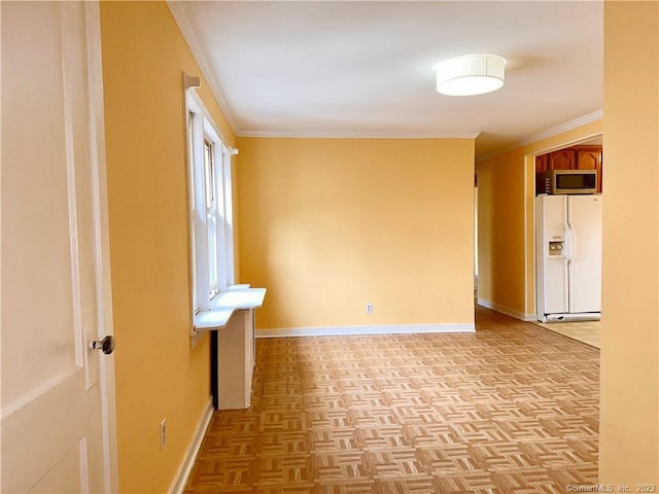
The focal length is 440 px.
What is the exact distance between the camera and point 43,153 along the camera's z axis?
950 mm

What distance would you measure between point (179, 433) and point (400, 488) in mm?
1131

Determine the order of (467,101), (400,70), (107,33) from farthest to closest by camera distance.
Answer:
(467,101) → (400,70) → (107,33)

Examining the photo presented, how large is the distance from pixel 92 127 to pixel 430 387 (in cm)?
314

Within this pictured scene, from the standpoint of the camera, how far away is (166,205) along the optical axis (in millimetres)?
2018

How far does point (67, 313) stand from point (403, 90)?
328 cm

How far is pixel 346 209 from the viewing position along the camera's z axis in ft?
17.8

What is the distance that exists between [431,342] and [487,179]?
3.25 m

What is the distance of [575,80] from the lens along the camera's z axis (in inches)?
139

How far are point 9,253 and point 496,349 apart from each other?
4.65 m

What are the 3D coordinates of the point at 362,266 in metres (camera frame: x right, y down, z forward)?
(0.42, 0.24, 5.47)

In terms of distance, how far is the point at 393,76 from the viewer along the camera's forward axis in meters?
3.34

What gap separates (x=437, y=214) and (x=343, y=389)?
2837mm

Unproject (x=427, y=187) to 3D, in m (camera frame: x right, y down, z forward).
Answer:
(1.24, -0.74, 5.49)

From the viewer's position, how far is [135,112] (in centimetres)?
162

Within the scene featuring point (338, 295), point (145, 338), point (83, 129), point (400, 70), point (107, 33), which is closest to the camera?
point (83, 129)

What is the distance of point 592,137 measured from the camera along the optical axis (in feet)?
15.8

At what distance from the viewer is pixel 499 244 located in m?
6.68

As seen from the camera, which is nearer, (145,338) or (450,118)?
(145,338)

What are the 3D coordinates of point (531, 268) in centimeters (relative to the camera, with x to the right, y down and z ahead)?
(276, 29, 595)

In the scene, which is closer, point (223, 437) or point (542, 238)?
point (223, 437)

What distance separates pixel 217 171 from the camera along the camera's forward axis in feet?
13.1

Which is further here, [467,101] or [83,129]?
[467,101]
